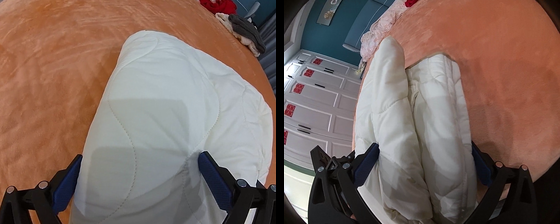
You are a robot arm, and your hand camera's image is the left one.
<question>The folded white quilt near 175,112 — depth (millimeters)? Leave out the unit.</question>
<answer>117</answer>
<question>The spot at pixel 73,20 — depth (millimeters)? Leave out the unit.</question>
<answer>213</answer>
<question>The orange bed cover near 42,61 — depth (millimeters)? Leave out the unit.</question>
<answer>156</answer>
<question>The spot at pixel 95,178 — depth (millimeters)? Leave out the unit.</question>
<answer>88</answer>
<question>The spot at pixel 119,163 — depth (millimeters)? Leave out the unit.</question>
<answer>94</answer>
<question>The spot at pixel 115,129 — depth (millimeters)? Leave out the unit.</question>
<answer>104</answer>
